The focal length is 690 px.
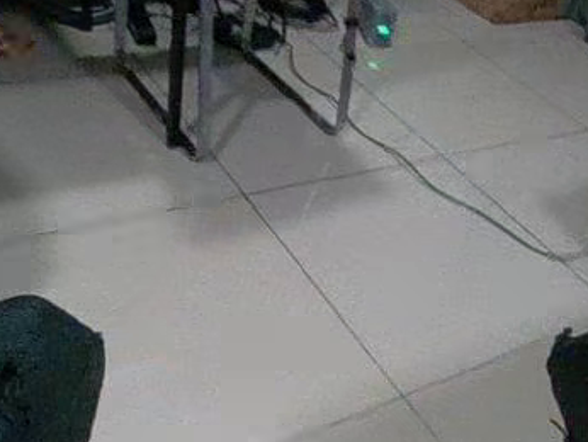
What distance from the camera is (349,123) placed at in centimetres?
165.1

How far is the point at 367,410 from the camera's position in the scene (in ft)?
3.39

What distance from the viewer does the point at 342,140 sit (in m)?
1.59

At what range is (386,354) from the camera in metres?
1.12

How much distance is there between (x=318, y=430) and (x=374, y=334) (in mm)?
226

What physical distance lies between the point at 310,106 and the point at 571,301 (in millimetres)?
753

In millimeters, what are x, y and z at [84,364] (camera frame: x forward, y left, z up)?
(92, 29, -20)

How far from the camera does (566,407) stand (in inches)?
3.82

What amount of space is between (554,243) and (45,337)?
1440 mm

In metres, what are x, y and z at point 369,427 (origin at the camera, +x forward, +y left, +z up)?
(1.008, -0.112, -0.308)

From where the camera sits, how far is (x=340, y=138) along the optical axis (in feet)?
5.23

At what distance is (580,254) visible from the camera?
140.2 cm

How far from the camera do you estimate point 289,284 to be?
3.975ft

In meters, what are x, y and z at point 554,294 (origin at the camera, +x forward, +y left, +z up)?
(1.298, -0.488, -0.140)

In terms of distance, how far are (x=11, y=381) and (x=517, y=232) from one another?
143.4 centimetres

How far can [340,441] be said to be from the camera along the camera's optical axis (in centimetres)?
98.3
